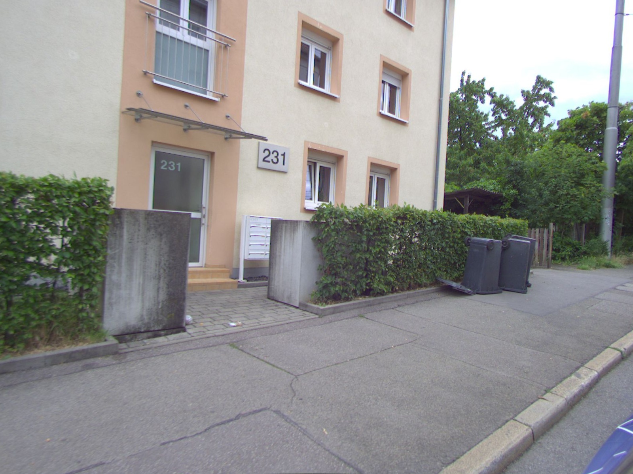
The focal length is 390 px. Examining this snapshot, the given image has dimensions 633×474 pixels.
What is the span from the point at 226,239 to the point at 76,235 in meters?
4.02

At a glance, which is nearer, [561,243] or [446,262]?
[446,262]

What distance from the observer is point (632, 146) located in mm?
13875

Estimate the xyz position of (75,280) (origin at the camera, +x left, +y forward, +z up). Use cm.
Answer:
(220, 358, -38)

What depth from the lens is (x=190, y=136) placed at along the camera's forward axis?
22.9ft

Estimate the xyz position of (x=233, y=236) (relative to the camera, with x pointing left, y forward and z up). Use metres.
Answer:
(1.62, 7.65, 0.00)

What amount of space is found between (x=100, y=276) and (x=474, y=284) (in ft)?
20.9

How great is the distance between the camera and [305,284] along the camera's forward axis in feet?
19.2

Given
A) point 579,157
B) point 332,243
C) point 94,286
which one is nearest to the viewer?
point 94,286

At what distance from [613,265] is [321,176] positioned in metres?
10.7

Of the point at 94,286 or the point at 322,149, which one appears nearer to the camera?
the point at 94,286

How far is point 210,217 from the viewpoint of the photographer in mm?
7401

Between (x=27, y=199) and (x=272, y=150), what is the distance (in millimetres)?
5082

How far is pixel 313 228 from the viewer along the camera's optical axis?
19.5ft

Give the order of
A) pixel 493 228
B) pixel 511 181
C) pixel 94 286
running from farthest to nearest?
pixel 511 181
pixel 493 228
pixel 94 286

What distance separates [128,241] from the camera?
3.96 m

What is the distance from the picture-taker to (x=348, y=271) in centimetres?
596

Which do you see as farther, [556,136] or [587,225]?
[556,136]

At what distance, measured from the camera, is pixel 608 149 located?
14.7 meters

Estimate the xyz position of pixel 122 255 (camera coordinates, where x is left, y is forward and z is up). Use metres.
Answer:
(1.95, 3.93, -0.18)

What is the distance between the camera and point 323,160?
31.0 ft

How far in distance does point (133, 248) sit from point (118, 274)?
28 cm

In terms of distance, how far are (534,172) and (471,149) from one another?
7091 millimetres
